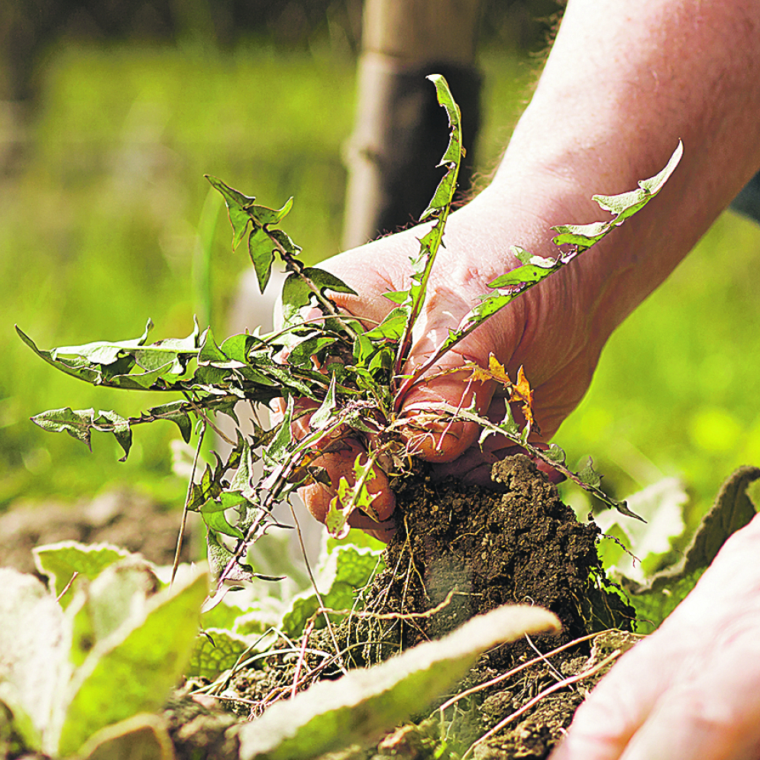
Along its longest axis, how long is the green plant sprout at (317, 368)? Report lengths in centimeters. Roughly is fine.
22

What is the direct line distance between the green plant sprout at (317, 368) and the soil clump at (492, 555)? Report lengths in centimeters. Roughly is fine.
8

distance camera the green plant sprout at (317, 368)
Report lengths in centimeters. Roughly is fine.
41

